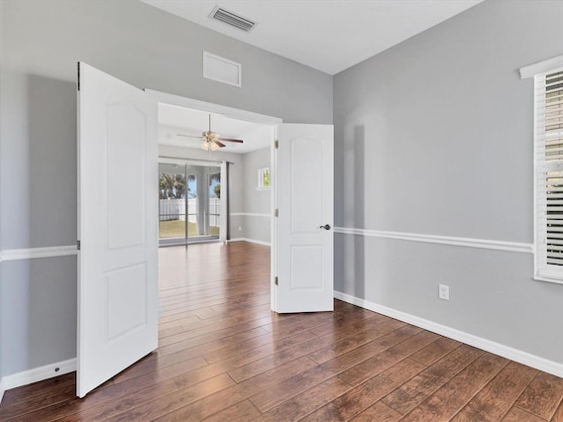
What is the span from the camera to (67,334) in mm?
2160

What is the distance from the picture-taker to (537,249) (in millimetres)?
2146

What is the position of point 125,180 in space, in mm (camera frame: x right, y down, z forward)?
(-1144, -223, 2178)

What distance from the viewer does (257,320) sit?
10.1 ft

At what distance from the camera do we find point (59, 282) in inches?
84.5

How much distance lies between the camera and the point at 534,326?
2.14m

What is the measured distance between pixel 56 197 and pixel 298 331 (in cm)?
227

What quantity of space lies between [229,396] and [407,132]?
2810mm

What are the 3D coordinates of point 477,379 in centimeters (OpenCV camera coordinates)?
(136, 118, 200)

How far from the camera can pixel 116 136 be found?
2.11m

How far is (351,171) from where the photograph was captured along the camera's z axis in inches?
140

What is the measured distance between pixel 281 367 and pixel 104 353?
4.01 ft

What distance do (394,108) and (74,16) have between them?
2.90 m

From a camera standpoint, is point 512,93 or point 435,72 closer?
point 512,93

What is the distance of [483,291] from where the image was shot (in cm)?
243

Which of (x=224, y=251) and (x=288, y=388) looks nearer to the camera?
(x=288, y=388)

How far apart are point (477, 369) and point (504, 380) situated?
0.57 feet

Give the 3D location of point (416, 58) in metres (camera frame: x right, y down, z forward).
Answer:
(1.36, -1.52, 2.89)

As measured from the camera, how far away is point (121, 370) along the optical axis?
2127mm

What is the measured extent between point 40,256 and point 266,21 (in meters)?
2.65

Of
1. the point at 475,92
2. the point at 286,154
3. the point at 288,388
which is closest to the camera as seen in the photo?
the point at 288,388

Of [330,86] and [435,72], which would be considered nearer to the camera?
[435,72]

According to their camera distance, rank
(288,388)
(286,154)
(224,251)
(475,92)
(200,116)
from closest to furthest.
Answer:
(288,388), (475,92), (286,154), (200,116), (224,251)
